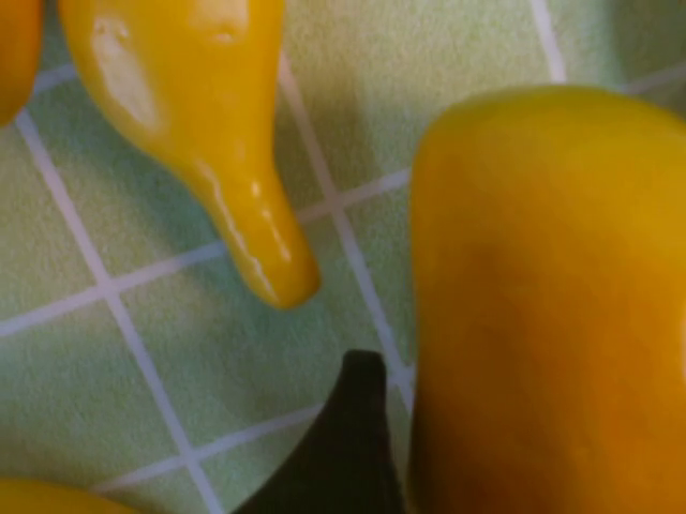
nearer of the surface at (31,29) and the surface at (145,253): the surface at (31,29)
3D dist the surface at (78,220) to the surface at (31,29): 3.7 cm
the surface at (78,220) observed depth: 12.4 cm
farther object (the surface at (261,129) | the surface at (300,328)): the surface at (300,328)
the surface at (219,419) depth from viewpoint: 13.5 cm
